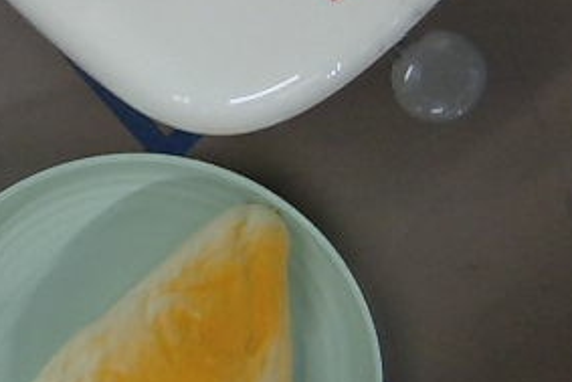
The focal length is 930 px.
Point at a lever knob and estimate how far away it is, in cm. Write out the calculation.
Position in the image: (441, 77)
Endpoints: (406, 111), (473, 44)
Apparent size = √((473 - 406)² + (111 - 44)²) = 95 px
Actual size ≈ 3.8 cm
Depth = focal length · actual size / apparent size = 930 · 3.8 / 95 = 37.2 cm
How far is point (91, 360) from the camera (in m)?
0.363
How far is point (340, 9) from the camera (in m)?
0.229
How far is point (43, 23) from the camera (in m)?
0.249
